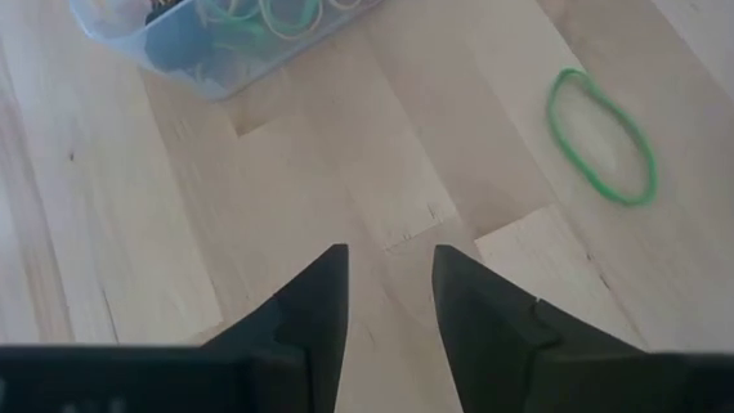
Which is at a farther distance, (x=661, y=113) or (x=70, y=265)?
(x=70, y=265)

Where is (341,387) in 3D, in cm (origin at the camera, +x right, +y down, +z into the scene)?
(-1.3, 9.2, 21.2)

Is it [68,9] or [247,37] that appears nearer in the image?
[247,37]

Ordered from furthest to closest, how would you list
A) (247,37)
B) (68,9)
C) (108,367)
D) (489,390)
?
(68,9) > (247,37) > (489,390) > (108,367)

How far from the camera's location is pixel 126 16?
0.921 ft

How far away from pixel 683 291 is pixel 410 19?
197mm

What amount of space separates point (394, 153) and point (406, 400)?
127 millimetres

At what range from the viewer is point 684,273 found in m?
0.198

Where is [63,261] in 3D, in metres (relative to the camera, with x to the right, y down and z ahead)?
(-0.189, 0.035, 0.252)

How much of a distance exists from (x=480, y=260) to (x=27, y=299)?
27.3cm

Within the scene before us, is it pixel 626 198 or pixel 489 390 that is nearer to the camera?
pixel 489 390

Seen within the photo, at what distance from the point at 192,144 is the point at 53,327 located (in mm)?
139

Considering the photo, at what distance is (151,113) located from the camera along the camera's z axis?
0.262 metres

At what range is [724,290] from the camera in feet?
0.636

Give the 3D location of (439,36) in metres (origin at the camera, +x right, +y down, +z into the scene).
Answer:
(0.042, -0.098, 0.241)

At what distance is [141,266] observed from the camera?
9.56 inches

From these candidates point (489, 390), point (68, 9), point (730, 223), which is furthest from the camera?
point (68, 9)

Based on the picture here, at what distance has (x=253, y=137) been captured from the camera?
24.8cm

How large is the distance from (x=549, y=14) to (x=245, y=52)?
17.3 centimetres

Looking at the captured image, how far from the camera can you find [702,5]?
22.0cm

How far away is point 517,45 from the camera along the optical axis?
0.232 meters

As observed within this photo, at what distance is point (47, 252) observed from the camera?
0.255 meters

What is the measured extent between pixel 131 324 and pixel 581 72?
0.938ft
